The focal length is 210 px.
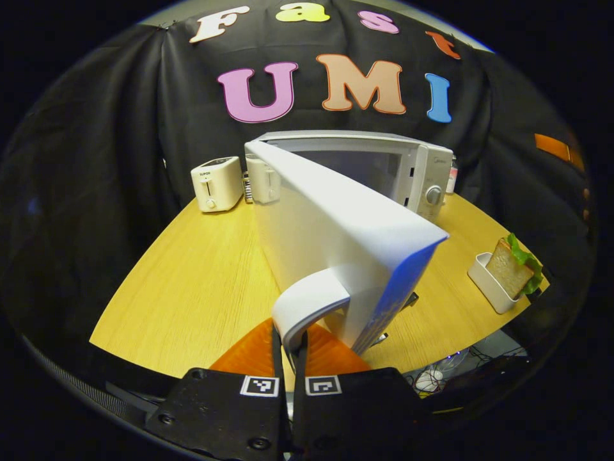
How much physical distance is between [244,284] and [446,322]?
36.0 cm

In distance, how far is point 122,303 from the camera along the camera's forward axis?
26.4 cm

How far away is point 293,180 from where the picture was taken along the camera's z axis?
0.444 ft

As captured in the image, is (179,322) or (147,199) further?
(147,199)

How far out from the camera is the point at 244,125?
641 mm

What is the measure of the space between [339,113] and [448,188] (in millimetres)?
528

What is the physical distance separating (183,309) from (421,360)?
15.30 inches

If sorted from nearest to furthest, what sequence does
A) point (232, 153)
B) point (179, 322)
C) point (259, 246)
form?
1. point (179, 322)
2. point (259, 246)
3. point (232, 153)

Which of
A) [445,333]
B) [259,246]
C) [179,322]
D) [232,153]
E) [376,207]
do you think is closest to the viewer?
[376,207]

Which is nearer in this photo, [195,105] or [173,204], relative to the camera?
[195,105]

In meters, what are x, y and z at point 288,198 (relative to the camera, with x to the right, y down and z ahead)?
(-0.014, -0.028, 0.154)

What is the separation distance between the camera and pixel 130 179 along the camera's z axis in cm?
50.1

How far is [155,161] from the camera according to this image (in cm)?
61.1

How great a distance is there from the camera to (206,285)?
339 mm

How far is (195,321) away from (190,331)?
0.022m

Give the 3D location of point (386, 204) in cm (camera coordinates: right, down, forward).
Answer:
(4.1, -1.5, 9.8)

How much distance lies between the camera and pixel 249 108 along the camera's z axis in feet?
1.970

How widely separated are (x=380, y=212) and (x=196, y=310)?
33.6 cm

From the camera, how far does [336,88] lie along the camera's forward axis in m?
0.561

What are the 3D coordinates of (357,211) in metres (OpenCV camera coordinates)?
(0.024, -0.010, 0.095)

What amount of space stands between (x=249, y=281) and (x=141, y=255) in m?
0.553

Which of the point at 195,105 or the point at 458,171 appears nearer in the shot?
the point at 195,105

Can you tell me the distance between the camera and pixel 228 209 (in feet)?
2.021
